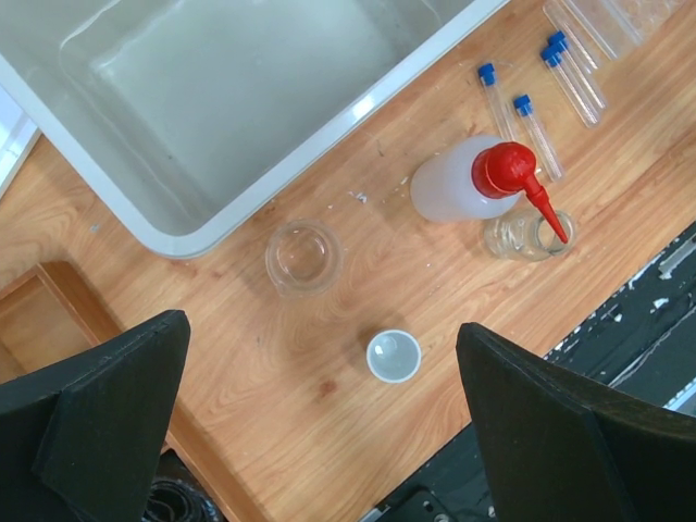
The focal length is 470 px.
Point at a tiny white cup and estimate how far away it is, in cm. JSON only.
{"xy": [393, 352], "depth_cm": 40.1}
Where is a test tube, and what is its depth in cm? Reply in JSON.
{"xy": [556, 174], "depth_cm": 42.9}
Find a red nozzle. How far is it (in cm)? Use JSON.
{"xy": [505, 163], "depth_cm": 27.7}
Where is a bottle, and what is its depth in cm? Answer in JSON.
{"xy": [469, 182], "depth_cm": 31.1}
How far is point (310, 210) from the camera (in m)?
0.41
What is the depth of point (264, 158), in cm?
40.4
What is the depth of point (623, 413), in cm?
7.6
